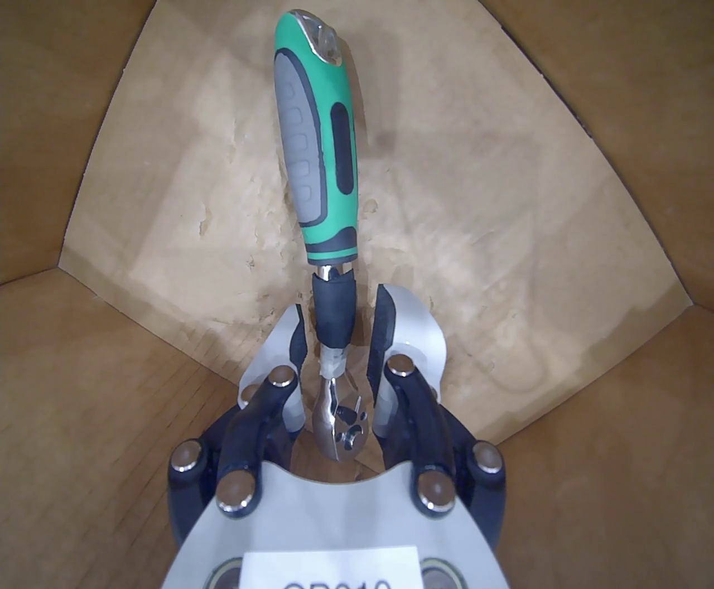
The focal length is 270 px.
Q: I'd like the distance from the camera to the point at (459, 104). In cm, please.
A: ~10.6 cm
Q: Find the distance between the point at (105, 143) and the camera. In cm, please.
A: ~12.1 cm
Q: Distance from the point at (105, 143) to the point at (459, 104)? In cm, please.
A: ~16.2 cm
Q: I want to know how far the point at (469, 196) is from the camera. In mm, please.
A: ~120 mm
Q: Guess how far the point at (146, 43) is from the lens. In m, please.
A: ~0.103 m
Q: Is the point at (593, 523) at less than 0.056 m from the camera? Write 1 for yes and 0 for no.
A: 0
